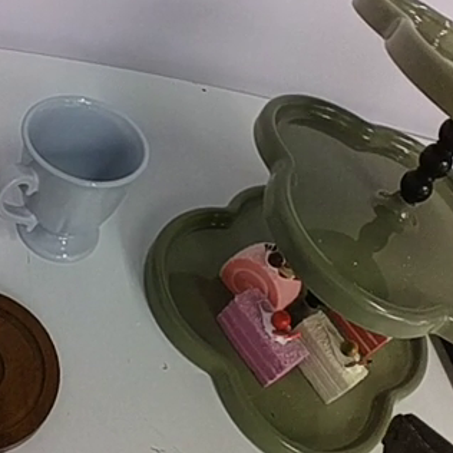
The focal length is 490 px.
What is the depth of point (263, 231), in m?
0.457
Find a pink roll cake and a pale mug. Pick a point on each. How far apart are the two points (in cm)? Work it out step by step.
Pink roll cake: pixel (258, 267), depth ≈ 36.4 cm
Pale mug: pixel (83, 152), depth ≈ 35.2 cm
Difference across the image ≈ 15.6 cm
Depth difference = 36.4 - 35.2 = 1.2 cm
Distance = sqrt(difference across the image^2 + depth difference^2) = sqrt(15.6^2 + 1.2^2) = 15.6 cm
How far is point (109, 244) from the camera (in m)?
0.383
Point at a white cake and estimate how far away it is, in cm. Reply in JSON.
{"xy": [331, 372], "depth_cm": 33.9}
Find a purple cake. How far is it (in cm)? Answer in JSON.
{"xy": [271, 356], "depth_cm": 32.9}
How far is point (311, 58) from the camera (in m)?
0.635
